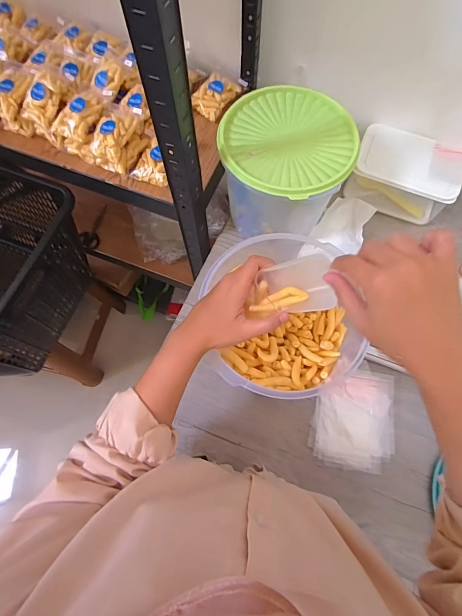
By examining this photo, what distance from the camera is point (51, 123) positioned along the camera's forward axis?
1.905 feet

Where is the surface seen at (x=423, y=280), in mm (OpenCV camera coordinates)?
(137, -19, 236)

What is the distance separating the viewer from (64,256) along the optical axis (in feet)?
2.338

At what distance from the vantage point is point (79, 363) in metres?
1.201

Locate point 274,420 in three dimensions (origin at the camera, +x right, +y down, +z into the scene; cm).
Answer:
(7.0, 18.2, 53.8)

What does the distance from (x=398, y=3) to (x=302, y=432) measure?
658 mm

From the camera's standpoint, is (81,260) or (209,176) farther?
(81,260)

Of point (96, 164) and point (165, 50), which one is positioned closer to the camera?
point (165, 50)

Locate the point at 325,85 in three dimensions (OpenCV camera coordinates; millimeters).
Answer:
(170, -400, 599)

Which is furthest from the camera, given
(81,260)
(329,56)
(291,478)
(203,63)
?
(81,260)

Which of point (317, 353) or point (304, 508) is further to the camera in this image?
point (317, 353)

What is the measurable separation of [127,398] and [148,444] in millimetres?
54

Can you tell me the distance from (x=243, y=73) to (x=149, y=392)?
619 mm

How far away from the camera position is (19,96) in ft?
1.927

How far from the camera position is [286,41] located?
0.568 metres

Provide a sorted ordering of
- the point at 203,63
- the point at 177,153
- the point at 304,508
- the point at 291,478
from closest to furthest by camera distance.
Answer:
the point at 304,508
the point at 177,153
the point at 291,478
the point at 203,63

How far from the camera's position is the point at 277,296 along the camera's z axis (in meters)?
0.355

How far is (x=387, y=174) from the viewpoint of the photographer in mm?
603

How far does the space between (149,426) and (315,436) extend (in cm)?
28.4

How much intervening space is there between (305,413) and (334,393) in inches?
2.26

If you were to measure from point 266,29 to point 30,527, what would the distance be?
73.9 cm

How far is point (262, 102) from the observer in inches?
20.97

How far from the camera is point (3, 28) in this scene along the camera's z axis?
25.81 inches
